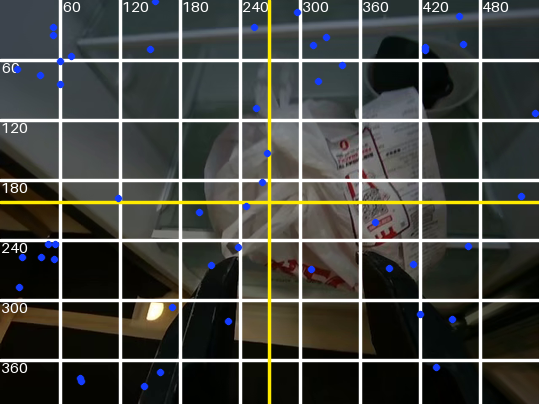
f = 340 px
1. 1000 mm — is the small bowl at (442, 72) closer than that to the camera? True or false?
True.
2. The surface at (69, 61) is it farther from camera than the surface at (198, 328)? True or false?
True.
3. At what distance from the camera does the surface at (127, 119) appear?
420 mm.
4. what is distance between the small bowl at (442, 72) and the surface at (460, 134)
92 mm.
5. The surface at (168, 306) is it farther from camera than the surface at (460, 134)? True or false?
True.
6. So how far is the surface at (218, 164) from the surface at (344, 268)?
190 mm.
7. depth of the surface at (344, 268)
330 mm.
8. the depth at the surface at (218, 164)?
408 mm.
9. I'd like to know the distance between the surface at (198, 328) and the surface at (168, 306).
727 mm.
